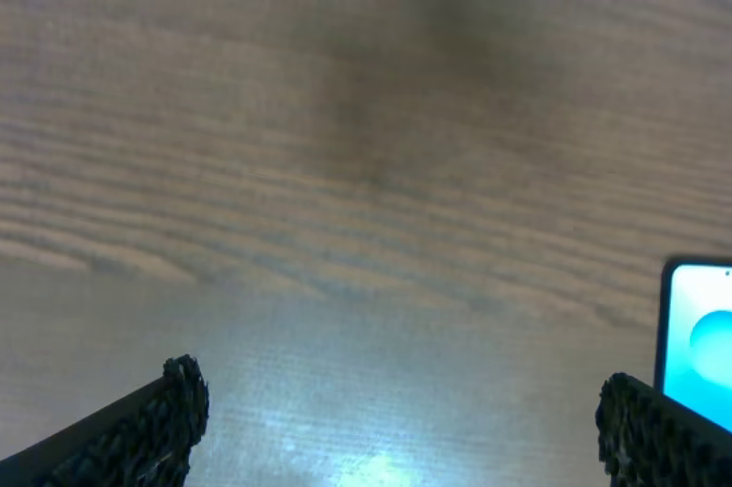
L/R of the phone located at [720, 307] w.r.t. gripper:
right
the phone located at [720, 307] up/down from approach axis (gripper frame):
down by 8 cm
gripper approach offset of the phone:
16 cm
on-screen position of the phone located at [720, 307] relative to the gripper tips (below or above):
above
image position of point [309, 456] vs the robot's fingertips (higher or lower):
lower
